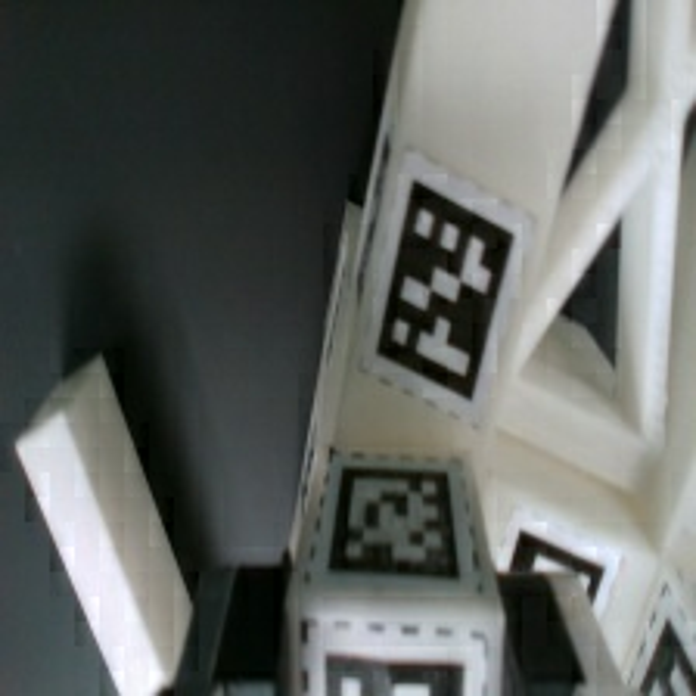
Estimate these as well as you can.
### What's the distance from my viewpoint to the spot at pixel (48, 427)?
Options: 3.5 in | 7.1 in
7.1 in

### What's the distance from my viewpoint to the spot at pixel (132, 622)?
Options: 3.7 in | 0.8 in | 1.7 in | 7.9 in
7.9 in

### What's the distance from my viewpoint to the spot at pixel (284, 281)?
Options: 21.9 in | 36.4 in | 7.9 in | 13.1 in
7.9 in

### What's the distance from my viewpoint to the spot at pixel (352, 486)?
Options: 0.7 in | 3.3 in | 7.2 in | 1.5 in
3.3 in

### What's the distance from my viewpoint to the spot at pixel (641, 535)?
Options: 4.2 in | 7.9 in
4.2 in

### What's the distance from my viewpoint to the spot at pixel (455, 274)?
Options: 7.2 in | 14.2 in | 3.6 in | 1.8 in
3.6 in

